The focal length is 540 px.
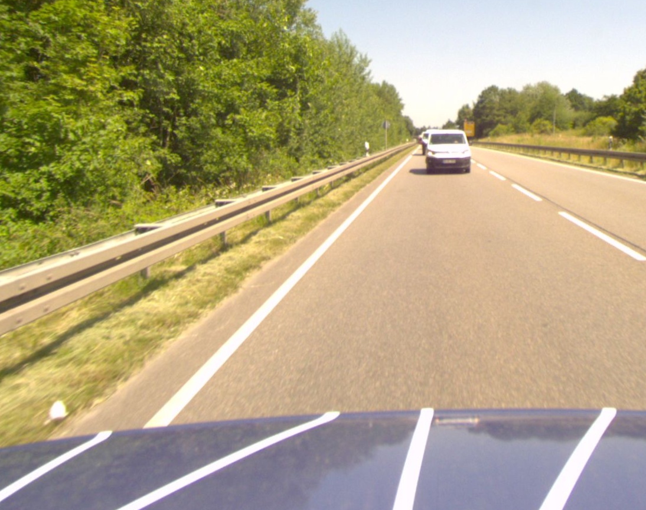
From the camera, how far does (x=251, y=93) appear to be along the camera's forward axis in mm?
18836

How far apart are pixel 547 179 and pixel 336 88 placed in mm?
11086

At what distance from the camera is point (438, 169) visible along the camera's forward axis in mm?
20201

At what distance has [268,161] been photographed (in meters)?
17.4

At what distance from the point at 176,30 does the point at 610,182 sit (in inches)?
534

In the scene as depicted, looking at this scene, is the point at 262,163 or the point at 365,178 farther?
the point at 365,178

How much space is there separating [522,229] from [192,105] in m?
13.9

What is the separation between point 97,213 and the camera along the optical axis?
10063mm

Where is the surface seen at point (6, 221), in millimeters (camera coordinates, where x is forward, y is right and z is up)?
(8787, -4377, 590)

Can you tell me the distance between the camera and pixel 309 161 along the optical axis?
866 inches

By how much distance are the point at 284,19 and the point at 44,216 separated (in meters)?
14.9

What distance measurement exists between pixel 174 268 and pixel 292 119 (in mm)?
15488

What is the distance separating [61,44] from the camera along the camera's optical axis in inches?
477

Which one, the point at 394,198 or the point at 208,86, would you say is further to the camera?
the point at 208,86

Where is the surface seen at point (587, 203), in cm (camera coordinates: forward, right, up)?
(1097, 582, 102)

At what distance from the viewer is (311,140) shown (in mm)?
21740

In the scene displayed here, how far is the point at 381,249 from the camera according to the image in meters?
8.09

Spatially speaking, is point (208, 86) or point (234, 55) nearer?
point (208, 86)

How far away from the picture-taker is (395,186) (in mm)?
16976

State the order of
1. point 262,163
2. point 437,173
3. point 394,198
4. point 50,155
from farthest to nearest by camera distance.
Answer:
1. point 437,173
2. point 262,163
3. point 394,198
4. point 50,155

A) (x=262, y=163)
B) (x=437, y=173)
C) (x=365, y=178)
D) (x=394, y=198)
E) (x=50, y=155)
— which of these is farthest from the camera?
(x=437, y=173)

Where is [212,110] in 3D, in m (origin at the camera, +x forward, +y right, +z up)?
(17.17, -3.32, 4.51)

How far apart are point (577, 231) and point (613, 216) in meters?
1.67
